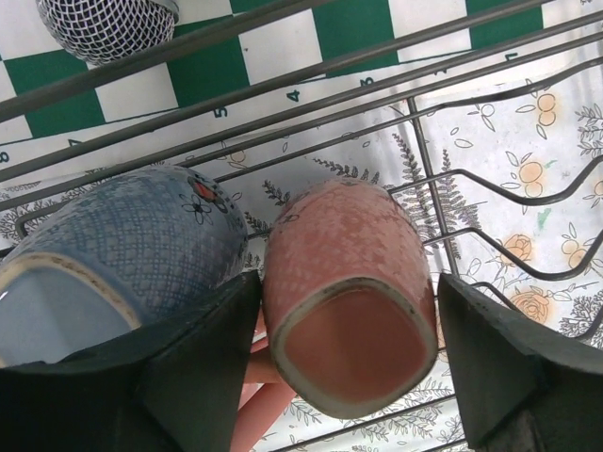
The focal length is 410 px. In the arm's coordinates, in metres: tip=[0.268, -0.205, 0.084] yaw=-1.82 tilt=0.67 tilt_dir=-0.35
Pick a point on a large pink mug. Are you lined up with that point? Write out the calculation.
Large pink mug: at (347, 282)
Spot straight below the gripper: (347, 281)
Error right in the picture ≈ -0.002 m
Error up in the picture ≈ 0.014 m
Picture right, in the arm's axes = (cos(yaw), sin(yaw)) = (cos(-1.82), sin(-1.82)) = (-0.247, -0.969)
Picture up, in the arm's axes = (-sin(yaw), cos(yaw)) = (0.969, -0.247)
Move = error right × picture right + error up × picture up = -0.002 × (-0.247, -0.969) + 0.014 × (0.969, -0.247) = (0.014, -0.002) m
New position = tip + move = (0.268, -0.205) + (0.014, -0.002) = (0.282, -0.207) m
Distance to move = √(0.014² + (-0.002)²) = 0.014 m
Lined up (within 0.02 m)? 0.014 < 0.02, so yes
